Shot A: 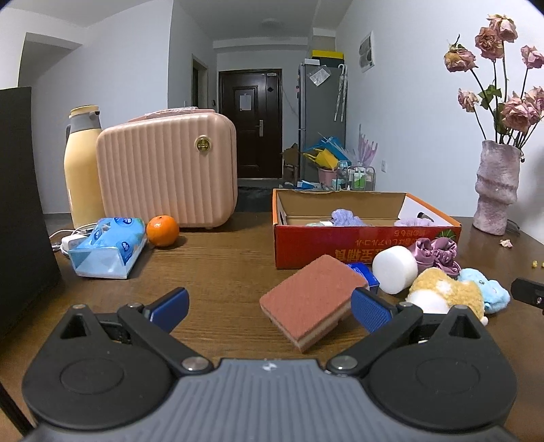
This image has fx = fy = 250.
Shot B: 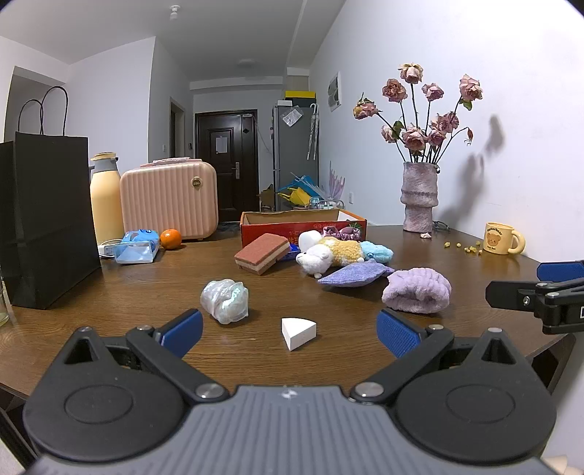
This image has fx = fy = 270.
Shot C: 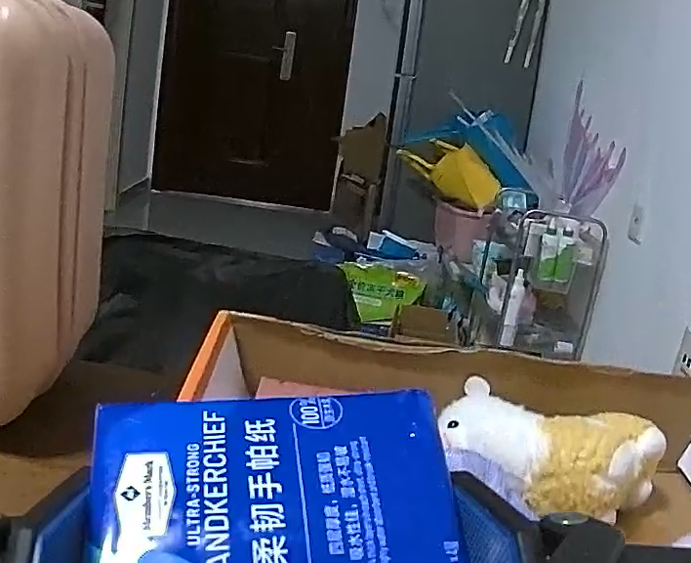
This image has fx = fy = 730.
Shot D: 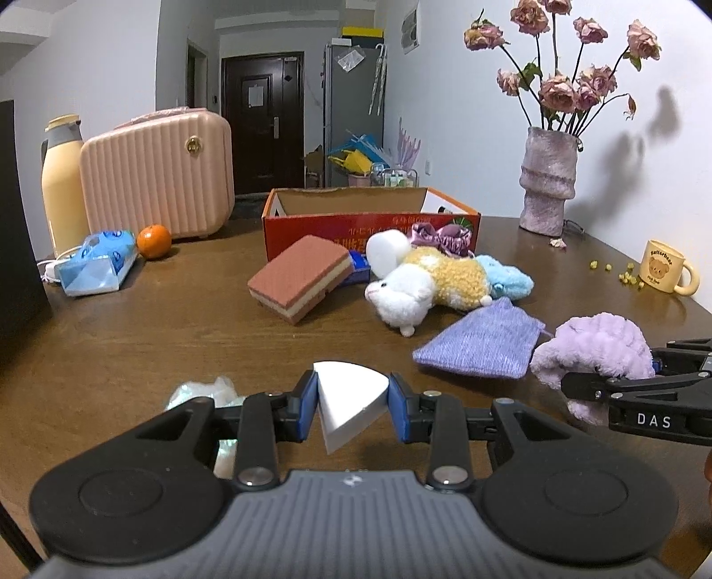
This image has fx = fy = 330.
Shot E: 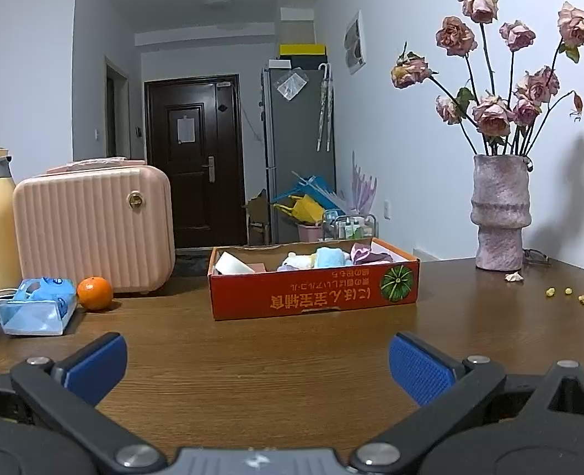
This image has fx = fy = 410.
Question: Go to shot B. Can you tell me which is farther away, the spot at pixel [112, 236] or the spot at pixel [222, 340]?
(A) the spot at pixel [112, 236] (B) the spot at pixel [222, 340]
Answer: (A)

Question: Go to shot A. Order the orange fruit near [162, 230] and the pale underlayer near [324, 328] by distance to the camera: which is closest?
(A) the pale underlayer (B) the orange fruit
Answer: (A)

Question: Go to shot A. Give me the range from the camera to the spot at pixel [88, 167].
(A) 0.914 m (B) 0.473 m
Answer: (B)

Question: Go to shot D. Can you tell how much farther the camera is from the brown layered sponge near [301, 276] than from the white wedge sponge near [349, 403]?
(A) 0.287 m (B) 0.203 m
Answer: (B)

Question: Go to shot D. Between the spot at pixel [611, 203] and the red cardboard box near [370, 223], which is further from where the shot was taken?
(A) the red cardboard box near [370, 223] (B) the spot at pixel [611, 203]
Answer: (B)

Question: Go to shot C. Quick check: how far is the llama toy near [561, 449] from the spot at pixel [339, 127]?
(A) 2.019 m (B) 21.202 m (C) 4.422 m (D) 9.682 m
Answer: (C)

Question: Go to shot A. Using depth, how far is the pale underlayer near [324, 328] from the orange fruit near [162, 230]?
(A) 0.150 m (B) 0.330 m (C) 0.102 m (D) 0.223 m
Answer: (B)

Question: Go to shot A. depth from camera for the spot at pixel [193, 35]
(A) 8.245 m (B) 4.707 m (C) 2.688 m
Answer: (C)

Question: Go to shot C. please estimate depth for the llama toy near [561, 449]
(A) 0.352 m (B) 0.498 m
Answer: (A)

